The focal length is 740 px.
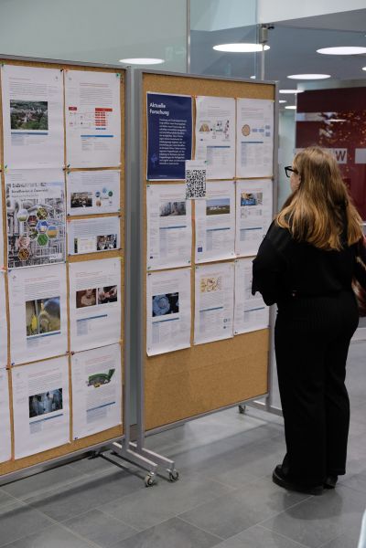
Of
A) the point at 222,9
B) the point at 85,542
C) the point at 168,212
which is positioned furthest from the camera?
the point at 222,9

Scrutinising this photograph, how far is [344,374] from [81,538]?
1.40 m

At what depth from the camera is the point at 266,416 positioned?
4.45m

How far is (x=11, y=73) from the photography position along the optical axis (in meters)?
2.89

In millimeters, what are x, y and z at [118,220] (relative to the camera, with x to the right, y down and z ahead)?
(-297, -246, 3389)

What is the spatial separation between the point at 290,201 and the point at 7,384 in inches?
57.7

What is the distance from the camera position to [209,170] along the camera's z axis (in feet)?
12.3

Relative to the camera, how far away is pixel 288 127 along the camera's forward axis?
13625 millimetres

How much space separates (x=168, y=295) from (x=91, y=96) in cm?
104

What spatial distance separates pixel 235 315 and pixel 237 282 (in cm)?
18

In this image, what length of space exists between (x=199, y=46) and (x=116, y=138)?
3.36ft

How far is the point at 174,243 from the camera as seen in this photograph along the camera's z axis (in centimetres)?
363

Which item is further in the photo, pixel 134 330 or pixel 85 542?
pixel 134 330

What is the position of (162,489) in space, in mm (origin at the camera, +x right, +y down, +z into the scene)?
(-97, 1011, 3453)

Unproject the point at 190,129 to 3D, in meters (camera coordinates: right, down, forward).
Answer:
(0.04, -0.71, 3.62)

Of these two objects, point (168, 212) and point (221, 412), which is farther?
point (221, 412)

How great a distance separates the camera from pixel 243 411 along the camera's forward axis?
14.8 feet

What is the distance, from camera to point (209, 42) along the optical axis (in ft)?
13.5

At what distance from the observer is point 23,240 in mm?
3023

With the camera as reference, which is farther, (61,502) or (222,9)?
(222,9)

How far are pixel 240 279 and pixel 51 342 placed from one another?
1224 millimetres

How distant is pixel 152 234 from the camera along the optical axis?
3529mm

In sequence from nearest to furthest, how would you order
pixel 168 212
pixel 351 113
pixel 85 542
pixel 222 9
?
pixel 85 542 → pixel 168 212 → pixel 222 9 → pixel 351 113
